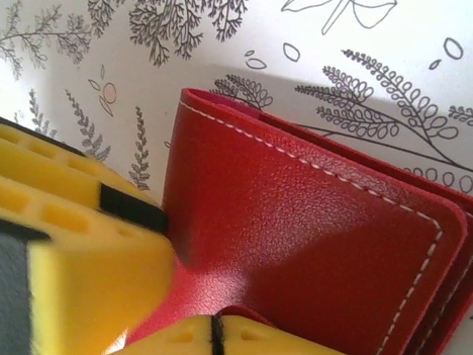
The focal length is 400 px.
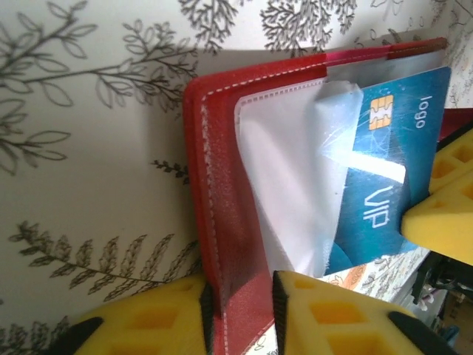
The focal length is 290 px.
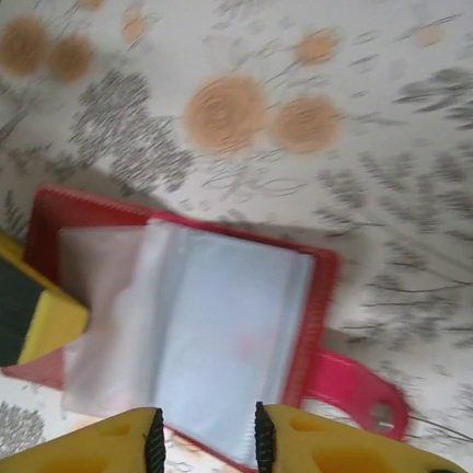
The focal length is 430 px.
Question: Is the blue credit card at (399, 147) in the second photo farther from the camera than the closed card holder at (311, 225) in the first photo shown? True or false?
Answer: true

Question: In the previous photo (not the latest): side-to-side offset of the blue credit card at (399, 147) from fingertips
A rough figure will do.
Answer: 6 centimeters to the right

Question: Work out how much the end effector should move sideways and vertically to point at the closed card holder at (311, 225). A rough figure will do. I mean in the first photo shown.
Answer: 2 centimeters to the right; 3 centimeters up

